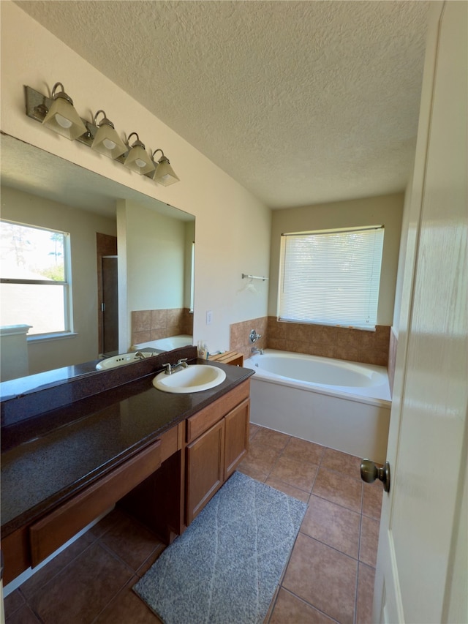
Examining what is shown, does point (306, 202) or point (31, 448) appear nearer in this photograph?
point (31, 448)

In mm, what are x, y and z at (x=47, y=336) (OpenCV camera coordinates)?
(-915, 119, 1187)

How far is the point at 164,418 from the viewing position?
1.14 metres

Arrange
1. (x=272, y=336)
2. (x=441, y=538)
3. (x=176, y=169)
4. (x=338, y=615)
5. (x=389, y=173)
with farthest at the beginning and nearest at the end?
(x=272, y=336)
(x=389, y=173)
(x=176, y=169)
(x=338, y=615)
(x=441, y=538)

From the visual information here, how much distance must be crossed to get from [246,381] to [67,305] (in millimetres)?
1234

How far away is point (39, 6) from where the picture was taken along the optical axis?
958mm

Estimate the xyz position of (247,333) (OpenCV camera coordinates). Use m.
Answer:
(0.17, 0.28, 3.05)

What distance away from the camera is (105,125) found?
121 centimetres

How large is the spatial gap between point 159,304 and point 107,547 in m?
1.46

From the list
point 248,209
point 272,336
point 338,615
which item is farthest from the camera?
point 272,336

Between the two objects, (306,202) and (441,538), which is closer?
(441,538)

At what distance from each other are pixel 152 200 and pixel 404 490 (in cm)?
185

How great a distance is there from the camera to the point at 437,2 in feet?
1.86

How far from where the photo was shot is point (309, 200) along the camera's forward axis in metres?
2.98

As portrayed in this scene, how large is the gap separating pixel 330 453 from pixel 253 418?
31.5 inches

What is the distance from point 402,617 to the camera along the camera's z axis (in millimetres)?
457

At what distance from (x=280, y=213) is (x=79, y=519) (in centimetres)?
349

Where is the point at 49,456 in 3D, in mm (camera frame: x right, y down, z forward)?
(-657, 513, 859)

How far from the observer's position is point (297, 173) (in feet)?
7.59

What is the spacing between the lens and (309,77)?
126cm

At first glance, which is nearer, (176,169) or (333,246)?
(176,169)

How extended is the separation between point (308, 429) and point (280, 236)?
7.99ft

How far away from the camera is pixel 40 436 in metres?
0.96
